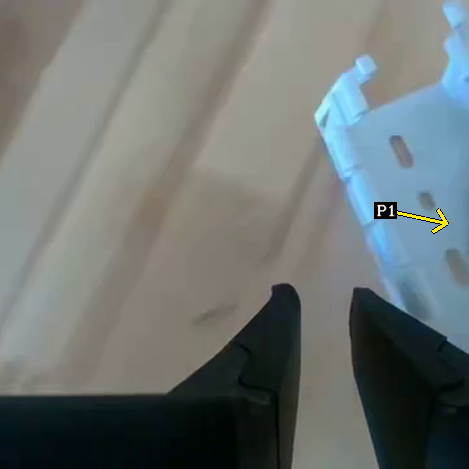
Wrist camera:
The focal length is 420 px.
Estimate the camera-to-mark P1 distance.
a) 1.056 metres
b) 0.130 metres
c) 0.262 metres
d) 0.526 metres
b
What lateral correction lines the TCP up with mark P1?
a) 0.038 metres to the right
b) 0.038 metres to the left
a
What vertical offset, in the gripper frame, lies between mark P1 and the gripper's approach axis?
0.013 metres up
